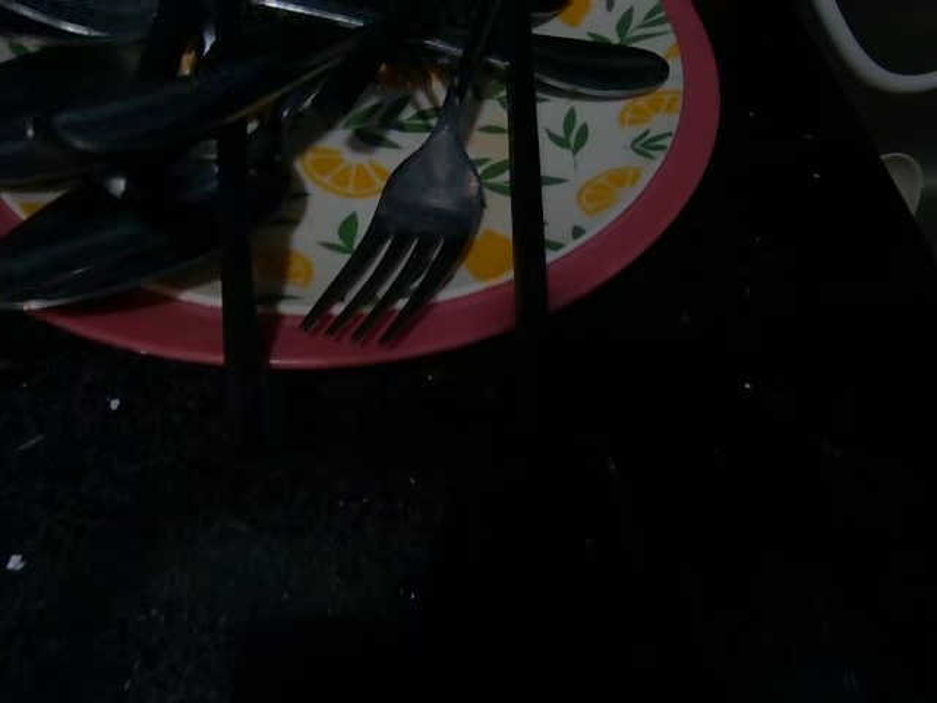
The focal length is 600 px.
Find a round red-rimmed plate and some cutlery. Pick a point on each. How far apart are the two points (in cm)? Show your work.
Round red-rimmed plate: pixel (622, 175), depth ≈ 15.1 cm
Cutlery: pixel (425, 223), depth ≈ 13.2 cm
Difference across the image ≈ 5.2 cm
Depth difference = 15.1 - 13.2 = 1.9 cm
Distance = √(difference across the image² + depth difference²) = √(5.2² + 1.9²) = 5.5 cm
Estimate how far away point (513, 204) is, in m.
0.132
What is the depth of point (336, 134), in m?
0.152
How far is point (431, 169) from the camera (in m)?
0.138
